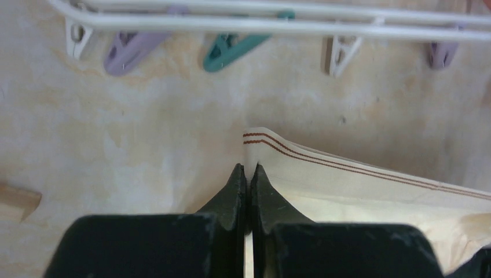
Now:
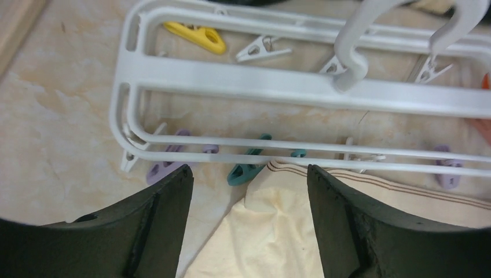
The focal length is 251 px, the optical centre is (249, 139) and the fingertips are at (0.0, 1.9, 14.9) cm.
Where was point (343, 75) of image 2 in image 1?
out of view
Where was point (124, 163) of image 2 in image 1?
[70, 46]
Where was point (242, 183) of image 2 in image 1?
[221, 68]
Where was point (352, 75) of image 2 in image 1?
out of view
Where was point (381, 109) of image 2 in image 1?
out of view
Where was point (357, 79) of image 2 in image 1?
out of view
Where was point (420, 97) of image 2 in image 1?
out of view
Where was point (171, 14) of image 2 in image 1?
out of view
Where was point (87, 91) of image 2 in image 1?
out of view
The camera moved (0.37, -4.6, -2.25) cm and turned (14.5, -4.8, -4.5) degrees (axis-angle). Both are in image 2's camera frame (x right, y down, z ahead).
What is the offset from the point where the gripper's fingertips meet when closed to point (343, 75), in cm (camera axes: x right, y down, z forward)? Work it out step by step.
Same point in image 1: out of view, so can't triangulate
Estimated depth: about 19.3 cm
Right of the camera = (x - centre x) * depth / focal length = (343 - 249) * 19.3 / 251 = 7.2 cm
Down from the camera = (y - centre y) * depth / focal length = (75 - 139) * 19.3 / 251 = -4.9 cm
From the fingertips = (right, down, depth) - fingertips = (7.2, -4.9, 19.3) - (0.0, 1.9, 14.9) = (7.2, -6.8, 4.4) cm
Between the fingers? no
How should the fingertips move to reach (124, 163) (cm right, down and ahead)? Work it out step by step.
Same point in image 1: (70, 46)
Lens distortion: small
Without the rotation = (70, 46) rotated by (-14.5, 4.8, 4.5) degrees = (114, 105)
Parallax in y = 105 - 163 = -58 px
Pixels from centre = 105 - 139 = -34 px
Depth = (focal length * move down - pixels from centre * move ahead) / parallax = (251 * (-4.6) - (-34) * (-2.25)) / (-58) = (-1154.6 - 76.5) / (-58) = -1231.1 / (-58) = 21.2 cm
Right of the camera: about -10.7 cm
Down from the camera: about 2.1 cm
From the fingertips = (right, down, depth) - fingertips = (-10.7, 2.1, 21.2) - (0.0, 1.9, 14.9) = (-10.7, 0.2, 6.3) cm
Between the fingers? no
